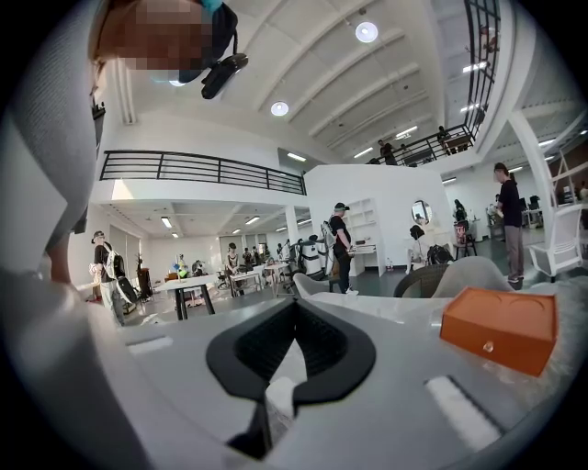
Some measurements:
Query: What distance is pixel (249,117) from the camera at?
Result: approximately 409.7 cm
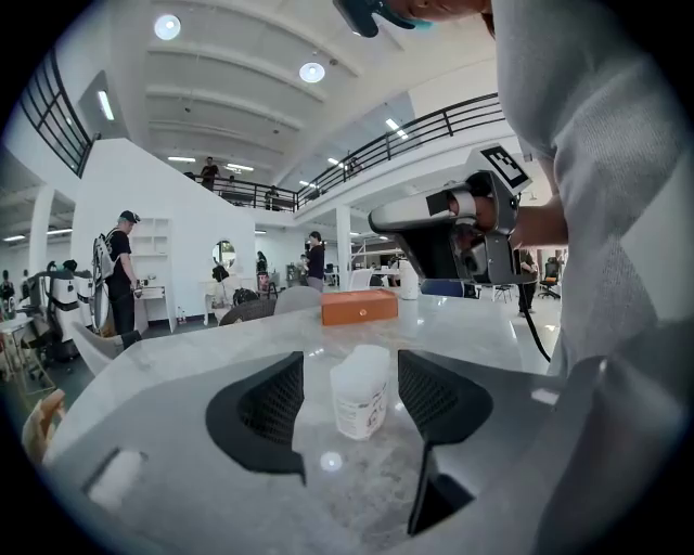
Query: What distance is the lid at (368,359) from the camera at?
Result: approximately 15.9 cm
